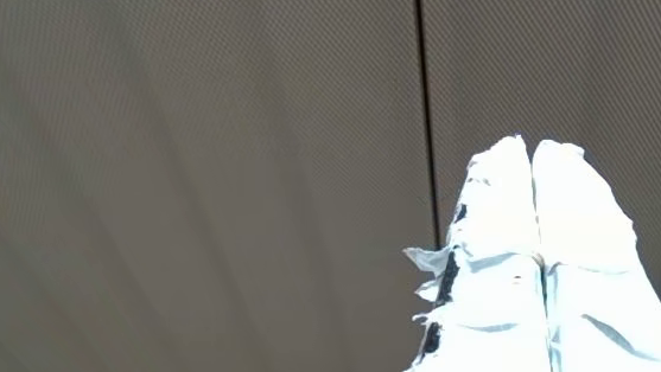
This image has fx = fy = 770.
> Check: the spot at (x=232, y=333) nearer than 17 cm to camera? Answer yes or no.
No
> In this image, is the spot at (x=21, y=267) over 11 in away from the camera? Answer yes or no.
Yes
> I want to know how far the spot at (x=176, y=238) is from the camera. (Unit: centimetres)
Roughly 35.0 cm.
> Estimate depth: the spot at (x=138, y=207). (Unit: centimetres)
The spot at (x=138, y=207) sits about 33.8 cm away.
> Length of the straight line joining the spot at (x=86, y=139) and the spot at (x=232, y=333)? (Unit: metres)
I'd say 0.140 m.
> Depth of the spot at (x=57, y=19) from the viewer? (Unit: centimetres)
I'd say 27.0 cm.
